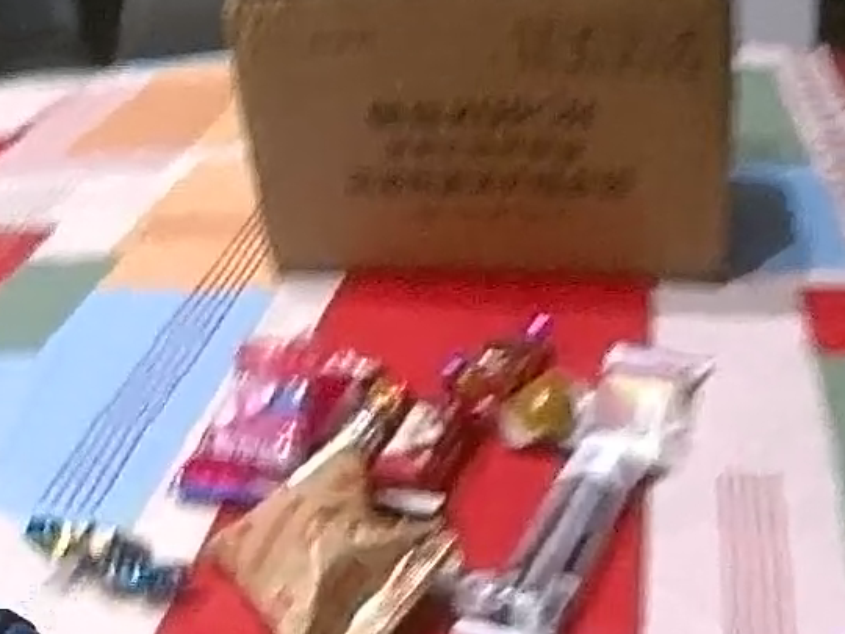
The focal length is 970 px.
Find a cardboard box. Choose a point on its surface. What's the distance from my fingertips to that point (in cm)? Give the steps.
Where the fingertips would meet: pixel (453, 593), depth ≈ 12.9 cm
Cardboard box: pixel (495, 99), depth ≈ 42.8 cm
Forward = object depth - fingertip depth = 42.8 - 12.9 = 29.9 cm
Right of the fingertips ≈ 2.1 cm
Down from the fingertips ≈ -13.9 cm
Straight-line distance = √(forward² + right² + down²) = √(29.9² + 2.1² + (-13.9)²) = 33.0 cm
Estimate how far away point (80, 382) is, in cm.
43.8
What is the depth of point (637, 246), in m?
0.46
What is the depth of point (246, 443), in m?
0.36
